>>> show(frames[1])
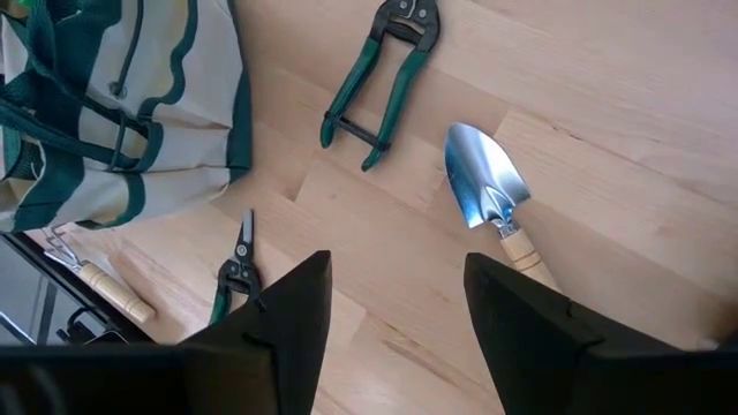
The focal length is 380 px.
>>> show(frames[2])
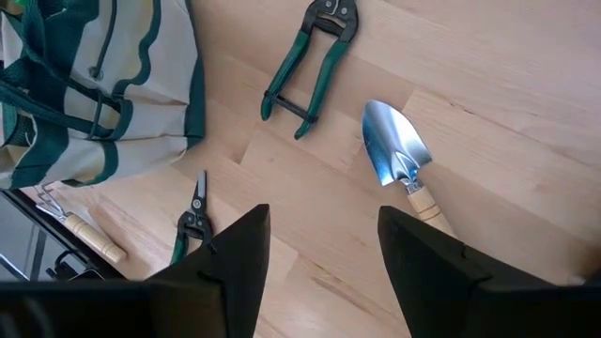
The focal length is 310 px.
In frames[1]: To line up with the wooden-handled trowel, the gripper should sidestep right.
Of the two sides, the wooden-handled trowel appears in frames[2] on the right.
